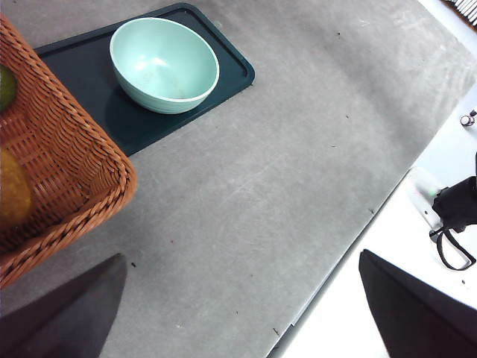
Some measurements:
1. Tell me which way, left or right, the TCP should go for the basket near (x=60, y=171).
I'd say left.
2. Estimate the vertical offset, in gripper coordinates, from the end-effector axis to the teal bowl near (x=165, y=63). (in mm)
In the gripper's own frame, the vertical correction needed to align with the teal bowl near (x=165, y=63) is 59 mm up.
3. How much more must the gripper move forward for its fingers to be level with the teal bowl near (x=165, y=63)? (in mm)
355 mm more.
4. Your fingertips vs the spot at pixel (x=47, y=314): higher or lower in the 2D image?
In the 2D image, the fingertips appear higher than the spot at pixel (x=47, y=314).
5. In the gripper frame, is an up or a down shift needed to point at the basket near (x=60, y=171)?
For pointing at the basket near (x=60, y=171), the required vertical shift in the tool frame is down.
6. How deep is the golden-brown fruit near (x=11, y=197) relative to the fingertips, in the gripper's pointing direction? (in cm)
14.1 cm.
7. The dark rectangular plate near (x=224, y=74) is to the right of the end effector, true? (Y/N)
N
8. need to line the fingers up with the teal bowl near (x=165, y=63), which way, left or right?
Left, that's it.
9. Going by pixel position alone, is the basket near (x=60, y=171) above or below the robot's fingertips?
The basket near (x=60, y=171) appears above the robot's fingertips in the photo.
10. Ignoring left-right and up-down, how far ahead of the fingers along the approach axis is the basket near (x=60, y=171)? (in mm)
211 mm along the approach axis.
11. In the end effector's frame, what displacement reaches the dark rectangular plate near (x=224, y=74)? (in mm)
It's 29 mm left, 42 mm up and 399 mm forward in the gripper's frame.
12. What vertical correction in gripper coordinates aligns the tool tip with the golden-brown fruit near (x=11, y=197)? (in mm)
For the arm to point straight at the golden-brown fruit near (x=11, y=197), its up/down shift in the gripper's frame is 36 mm down.
